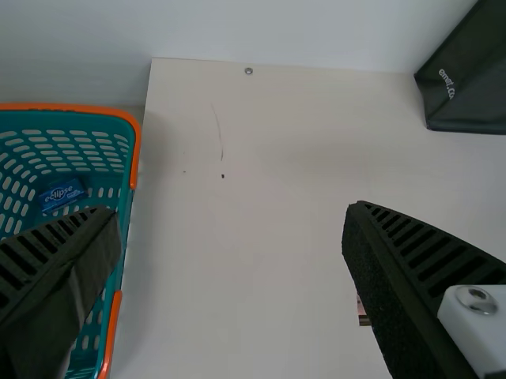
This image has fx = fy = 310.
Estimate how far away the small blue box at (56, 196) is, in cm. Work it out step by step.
True size ~ 7.7 cm
Edge pixels: (40, 203), (82, 185)
Size in pixels = sqrt((82 - 40)**2 + (203 - 185)**2) = 46 px
Depth = focal length * true size / size in pixels = 310 * 7.7 / 46 = 51.9 cm
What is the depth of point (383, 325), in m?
0.082
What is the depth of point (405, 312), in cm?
6.9
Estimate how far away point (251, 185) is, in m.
0.470
